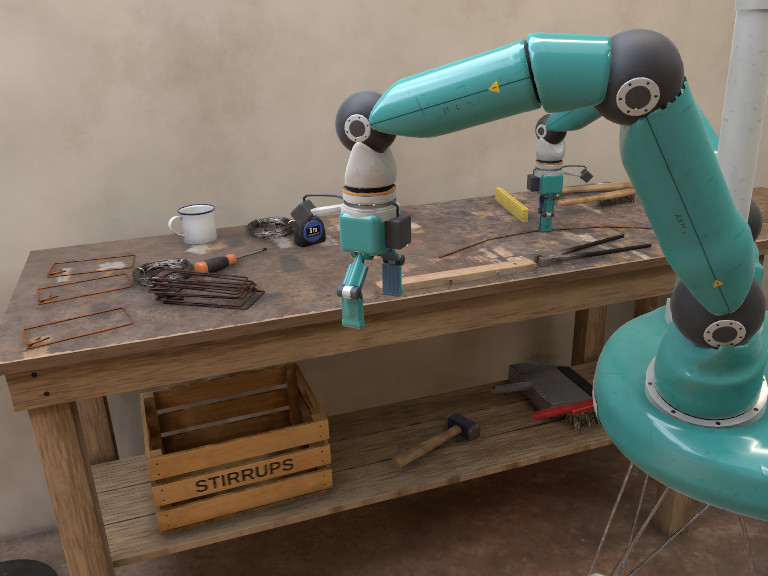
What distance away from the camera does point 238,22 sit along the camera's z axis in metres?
1.734

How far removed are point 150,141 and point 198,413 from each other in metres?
0.708

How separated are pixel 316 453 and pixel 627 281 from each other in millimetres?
809

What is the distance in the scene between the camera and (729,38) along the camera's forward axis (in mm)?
2220

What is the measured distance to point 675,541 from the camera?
1940mm

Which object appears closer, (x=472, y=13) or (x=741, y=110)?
(x=741, y=110)

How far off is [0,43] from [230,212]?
0.657m

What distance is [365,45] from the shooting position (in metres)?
1.856

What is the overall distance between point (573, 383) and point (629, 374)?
107.5 cm

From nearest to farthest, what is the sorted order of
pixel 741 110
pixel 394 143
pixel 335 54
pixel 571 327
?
pixel 741 110, pixel 335 54, pixel 394 143, pixel 571 327

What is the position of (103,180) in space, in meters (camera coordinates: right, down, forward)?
(-0.714, -0.274, 1.762)

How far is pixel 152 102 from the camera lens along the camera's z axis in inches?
68.29

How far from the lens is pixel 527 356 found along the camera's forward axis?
7.908ft

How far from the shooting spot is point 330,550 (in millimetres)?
1946

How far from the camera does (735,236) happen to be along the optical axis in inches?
30.22

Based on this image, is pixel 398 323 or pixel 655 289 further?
pixel 655 289

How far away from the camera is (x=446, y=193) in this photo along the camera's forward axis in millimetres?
2088

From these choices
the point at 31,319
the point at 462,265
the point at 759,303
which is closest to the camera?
the point at 759,303

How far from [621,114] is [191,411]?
140.2cm

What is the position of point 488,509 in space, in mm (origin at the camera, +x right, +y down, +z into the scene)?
(315, 667, 2084)

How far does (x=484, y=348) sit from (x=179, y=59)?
130.3cm

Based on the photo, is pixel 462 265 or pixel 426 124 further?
pixel 462 265

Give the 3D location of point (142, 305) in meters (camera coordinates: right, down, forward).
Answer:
(-0.467, 0.034, 1.339)
